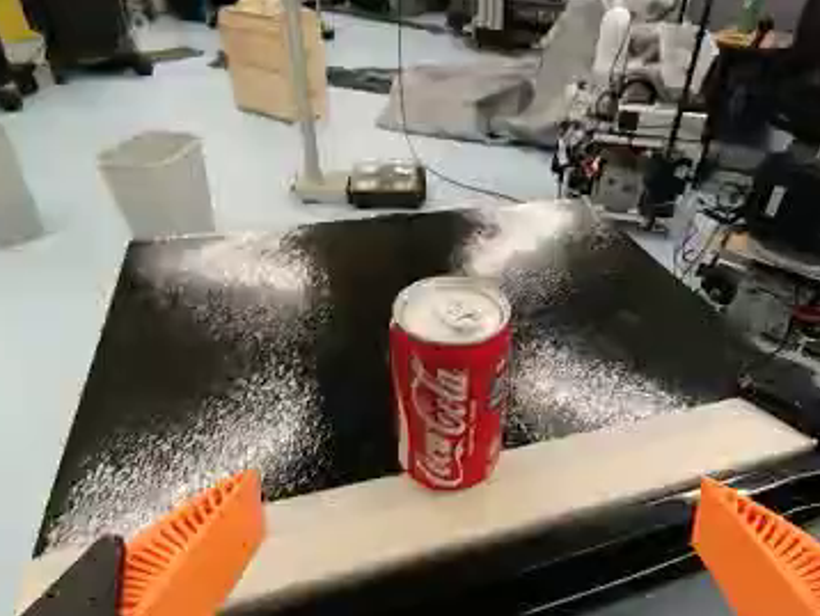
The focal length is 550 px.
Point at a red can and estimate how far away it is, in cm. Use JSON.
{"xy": [450, 319], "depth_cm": 24.9}
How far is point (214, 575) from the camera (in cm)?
14.7
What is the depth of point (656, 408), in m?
0.367
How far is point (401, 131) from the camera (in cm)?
330.9
